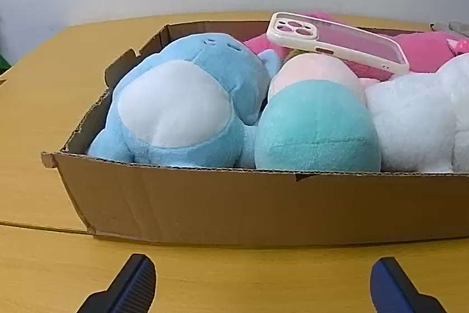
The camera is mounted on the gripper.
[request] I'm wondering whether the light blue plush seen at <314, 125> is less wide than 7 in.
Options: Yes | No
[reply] Yes
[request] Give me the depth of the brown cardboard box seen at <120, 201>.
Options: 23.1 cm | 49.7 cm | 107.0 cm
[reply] 23.1 cm
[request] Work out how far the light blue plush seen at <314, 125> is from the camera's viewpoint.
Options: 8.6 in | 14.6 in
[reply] 8.6 in
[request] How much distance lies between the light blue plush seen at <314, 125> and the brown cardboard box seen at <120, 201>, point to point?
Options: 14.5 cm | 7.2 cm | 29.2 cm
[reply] 14.5 cm
